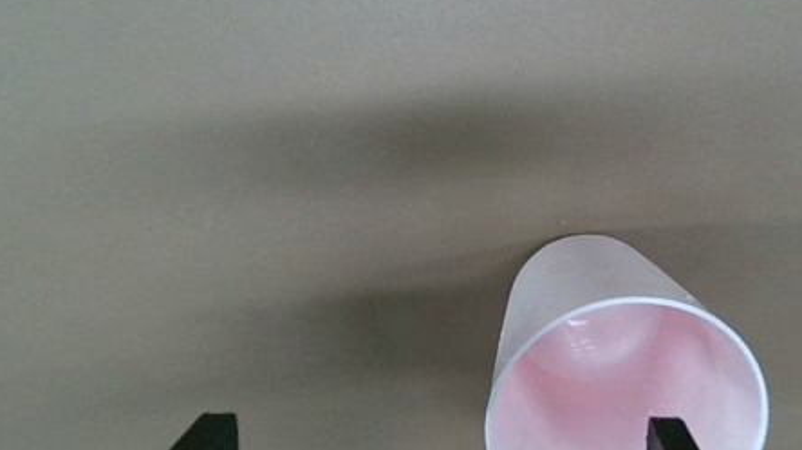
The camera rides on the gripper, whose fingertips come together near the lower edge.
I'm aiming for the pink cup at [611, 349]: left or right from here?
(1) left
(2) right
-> 2
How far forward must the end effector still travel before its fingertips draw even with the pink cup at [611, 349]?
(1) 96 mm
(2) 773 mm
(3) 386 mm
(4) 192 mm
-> 1
